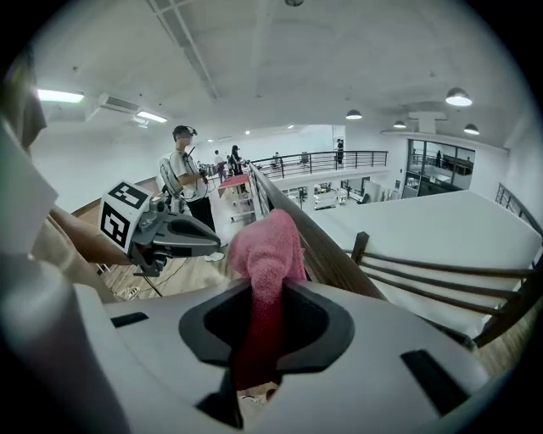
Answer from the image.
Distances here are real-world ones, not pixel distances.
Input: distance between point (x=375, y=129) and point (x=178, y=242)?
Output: 833cm
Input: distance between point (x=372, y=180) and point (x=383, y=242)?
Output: 781cm
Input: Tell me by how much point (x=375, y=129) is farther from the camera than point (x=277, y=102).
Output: 100cm
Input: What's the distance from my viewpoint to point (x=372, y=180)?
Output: 683cm
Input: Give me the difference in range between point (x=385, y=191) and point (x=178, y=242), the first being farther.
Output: 589cm
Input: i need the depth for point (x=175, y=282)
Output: 141cm
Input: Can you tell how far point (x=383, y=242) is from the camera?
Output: 149cm
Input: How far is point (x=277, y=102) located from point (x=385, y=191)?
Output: 753cm
